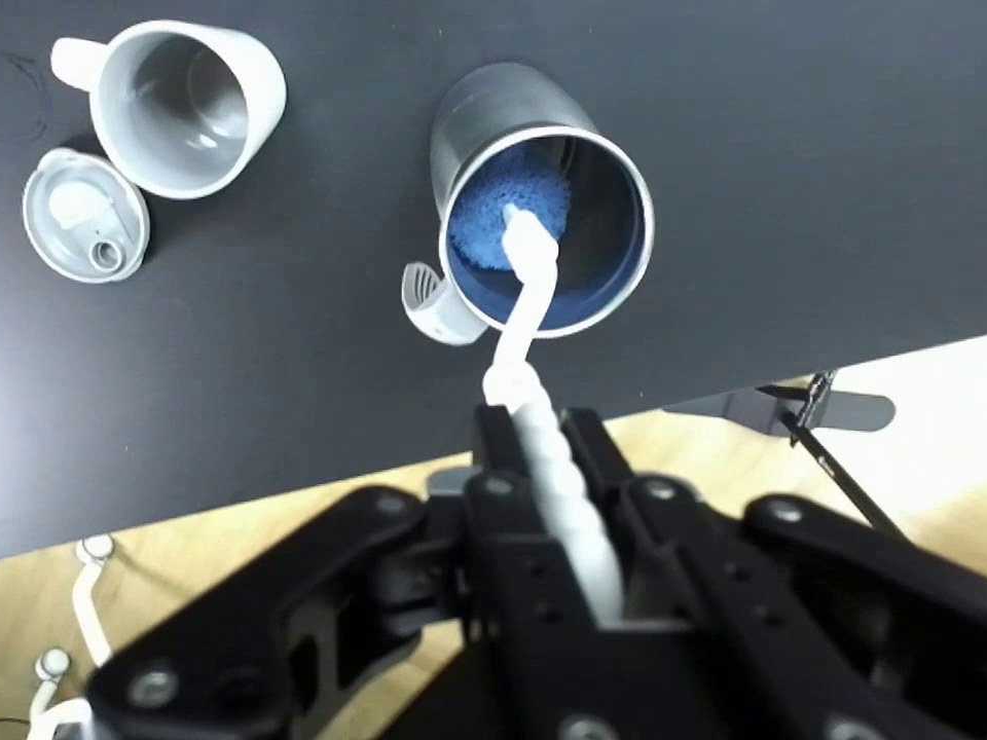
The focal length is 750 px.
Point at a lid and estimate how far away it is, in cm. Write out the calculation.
Position in the image: (85, 212)
Edges: (22, 198), (148, 237)
Apparent span = √((148 - 22)² + (237 - 198)²) = 132 px
True span ≈ 9.0 cm
Distance from the camera = focal length · true span / apparent span = 750 · 9.0 / 132 = 51.1 cm
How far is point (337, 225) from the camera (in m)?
0.541
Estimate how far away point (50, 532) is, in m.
0.675
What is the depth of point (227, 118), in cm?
50.2
